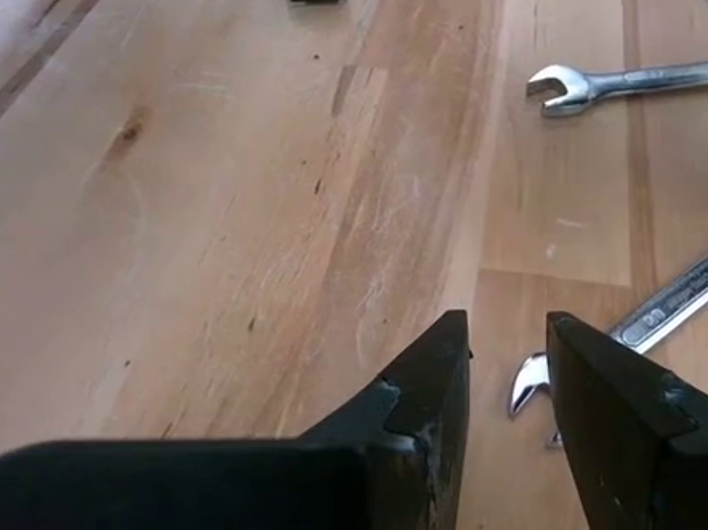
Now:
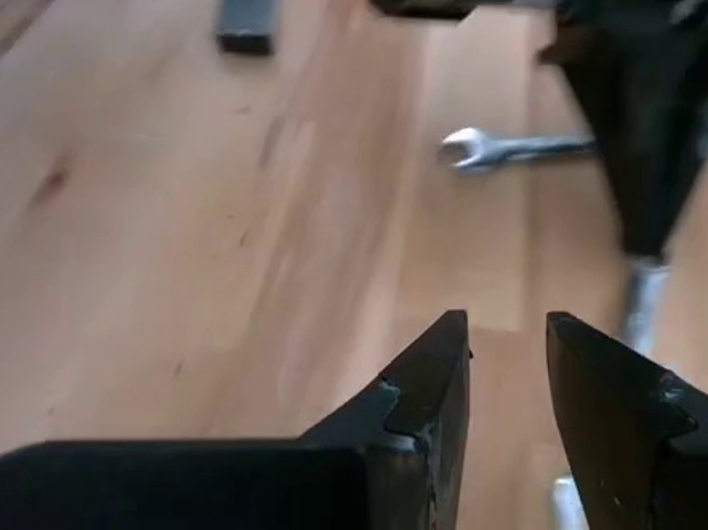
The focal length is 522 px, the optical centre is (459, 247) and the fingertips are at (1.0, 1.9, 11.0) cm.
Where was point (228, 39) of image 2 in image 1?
out of view
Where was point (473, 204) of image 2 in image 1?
[566, 146]
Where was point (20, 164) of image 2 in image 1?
[96, 121]
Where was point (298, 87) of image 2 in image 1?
[370, 30]
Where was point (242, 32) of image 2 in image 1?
out of view
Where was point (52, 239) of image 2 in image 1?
[125, 194]
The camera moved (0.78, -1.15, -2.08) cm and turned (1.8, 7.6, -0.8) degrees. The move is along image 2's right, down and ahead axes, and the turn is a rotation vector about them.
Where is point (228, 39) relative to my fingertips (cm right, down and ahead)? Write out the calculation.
Same point in image 1: out of view, so can't triangulate
Estimated depth ≈ 22.7 cm
Right of the camera ≈ -10.2 cm
Down from the camera ≈ -9.2 cm
Offset = (right, down, depth) - fingertips = (-10.2, -9.2, 22.7) - (1.0, 1.9, 11.0) = (-11.2, -11.1, 11.7) cm
Would the fingertips close on that exact spot? no
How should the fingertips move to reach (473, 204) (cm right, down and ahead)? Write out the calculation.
Same point in image 1: (566, 146)
Lens distortion: small
With the camera's turn undone = (566, 146) rotated by (-1.8, -7.6, 0.8) degrees = (496, 166)
Shift in y = 166 - 204 = -38 px
Pixels from centre = 166 - 247 = -81 px
Depth = (focal length × move down - pixels from centre × move ahead) / shift = (522 × (-1.15) - (-81) × (-2.08)) / (-38) = (-600.3 - 168.48) / (-38) = -768.78 / (-38) = 20.2 cm
Right of the camera = (x - centre x) × depth / focal length = (473 - 459) × 20.2 / 522 = 0.5 cm
Down from the camera = (y - centre y) × depth / focal length = (204 - 247) × 20.2 / 522 = -1.7 cm
Offset = (right, down, depth) - fingertips = (0.5, -1.7, 20.2) - (1.0, 1.9, 11.0) = (-0.5, -3.6, 9.2) cm
Would the fingertips close on that exact spot? no
